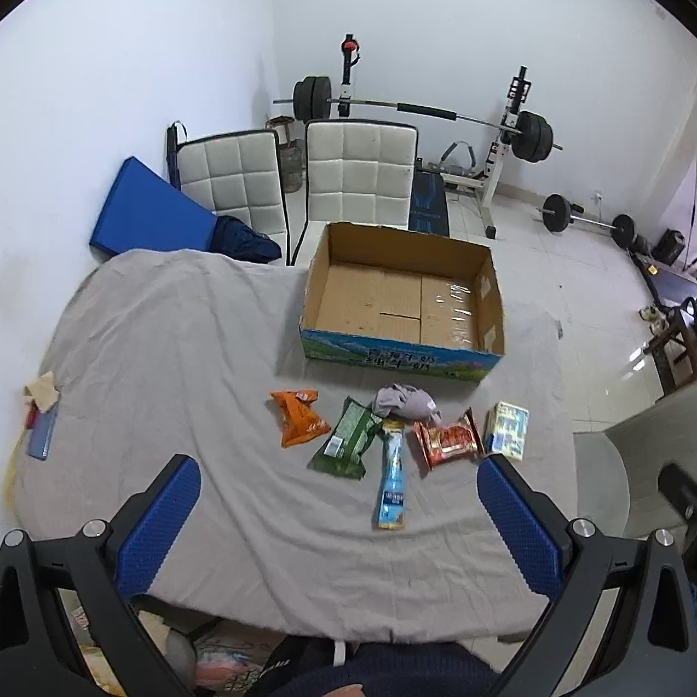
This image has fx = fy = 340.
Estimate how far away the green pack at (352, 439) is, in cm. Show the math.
True size ≈ 11.3 cm
Edge pixels: (333, 474), (370, 410)
Apparent size = √((370 − 333)² + (474 − 410)²) = 74 px
Depth = focal length × true size / apparent size = 340 × 11.3 / 74 = 51.9 cm
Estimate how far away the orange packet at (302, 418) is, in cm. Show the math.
True size ≈ 8.1 cm
Edge pixels: (296, 390), (307, 441)
Apparent size = √((307 − 296)² + (441 − 390)²) = 52 px
Depth = focal length × true size / apparent size = 340 × 8.1 / 52 = 53.0 cm
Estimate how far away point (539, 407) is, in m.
0.535
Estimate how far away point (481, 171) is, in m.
1.874
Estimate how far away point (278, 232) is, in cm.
117.2
